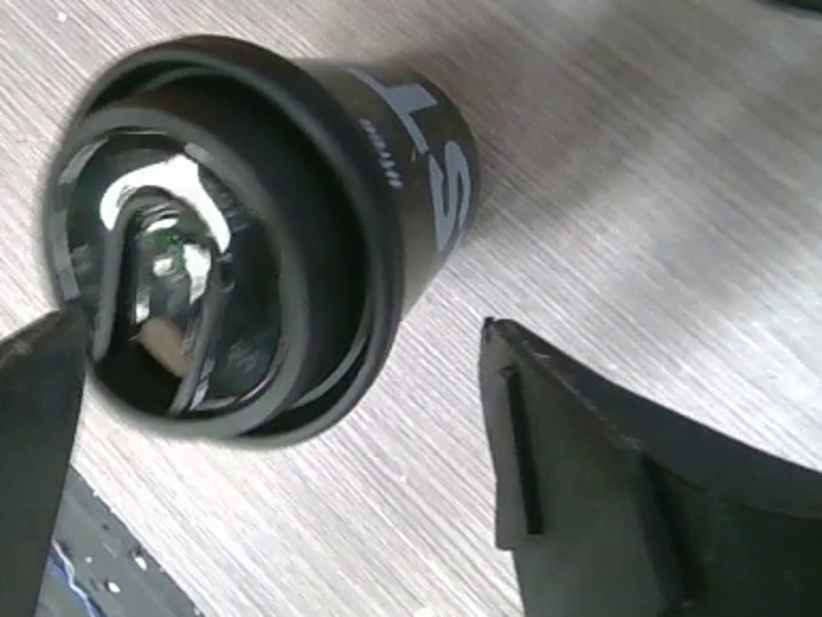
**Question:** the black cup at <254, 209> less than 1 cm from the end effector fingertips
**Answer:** No.

